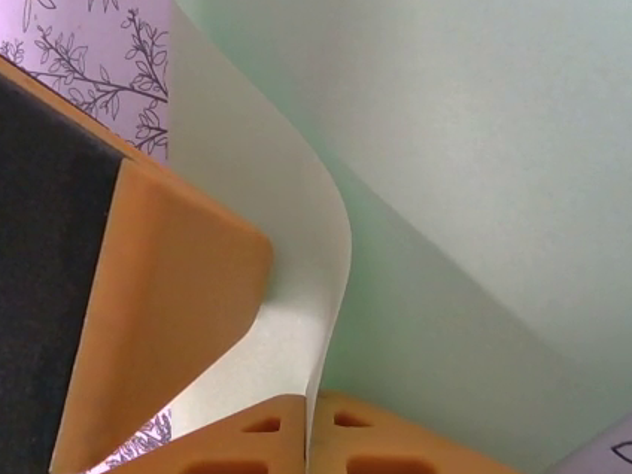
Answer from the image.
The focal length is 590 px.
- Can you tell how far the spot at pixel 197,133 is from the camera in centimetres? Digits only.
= 10.7
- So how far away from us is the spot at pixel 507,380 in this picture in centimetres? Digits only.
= 8.0
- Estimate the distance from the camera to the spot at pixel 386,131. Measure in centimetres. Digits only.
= 8.7
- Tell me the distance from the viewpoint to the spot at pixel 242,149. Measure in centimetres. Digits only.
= 10.2
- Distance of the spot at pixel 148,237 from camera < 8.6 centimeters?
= yes
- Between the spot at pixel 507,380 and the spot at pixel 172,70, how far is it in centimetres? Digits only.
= 7.9
